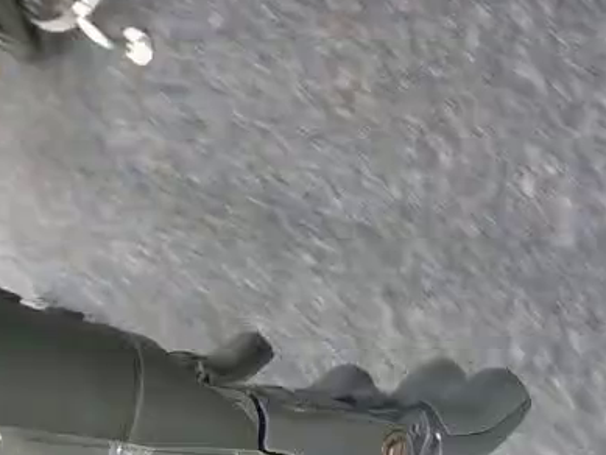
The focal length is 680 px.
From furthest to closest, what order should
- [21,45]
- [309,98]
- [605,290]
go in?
[21,45]
[309,98]
[605,290]

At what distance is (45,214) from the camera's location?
1.252m

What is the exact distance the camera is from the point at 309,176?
825mm

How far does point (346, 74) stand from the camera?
766 millimetres

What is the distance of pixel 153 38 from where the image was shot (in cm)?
98.2

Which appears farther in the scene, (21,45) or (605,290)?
(21,45)

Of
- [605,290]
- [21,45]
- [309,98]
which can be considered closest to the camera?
[605,290]

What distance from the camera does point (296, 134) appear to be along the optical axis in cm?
82.8

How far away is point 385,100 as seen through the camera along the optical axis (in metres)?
0.736

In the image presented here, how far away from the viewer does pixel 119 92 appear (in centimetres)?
105.6

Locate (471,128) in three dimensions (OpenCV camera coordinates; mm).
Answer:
(171, -101, 673)

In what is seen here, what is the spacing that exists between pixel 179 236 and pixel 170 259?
45 millimetres

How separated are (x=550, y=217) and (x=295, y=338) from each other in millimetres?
382

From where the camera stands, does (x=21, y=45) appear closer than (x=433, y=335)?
No

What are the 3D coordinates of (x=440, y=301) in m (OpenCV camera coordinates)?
(0.149, 0.080, 0.726)

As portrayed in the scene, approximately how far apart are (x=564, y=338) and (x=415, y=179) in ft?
0.732

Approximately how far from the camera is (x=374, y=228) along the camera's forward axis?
769mm

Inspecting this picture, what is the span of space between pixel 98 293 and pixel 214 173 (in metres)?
0.373

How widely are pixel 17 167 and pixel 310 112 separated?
732 millimetres

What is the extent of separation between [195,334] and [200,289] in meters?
0.072

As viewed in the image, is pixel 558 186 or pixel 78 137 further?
pixel 78 137

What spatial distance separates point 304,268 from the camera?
0.851 metres

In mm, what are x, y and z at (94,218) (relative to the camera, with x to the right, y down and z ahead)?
(-346, -15, 1147)
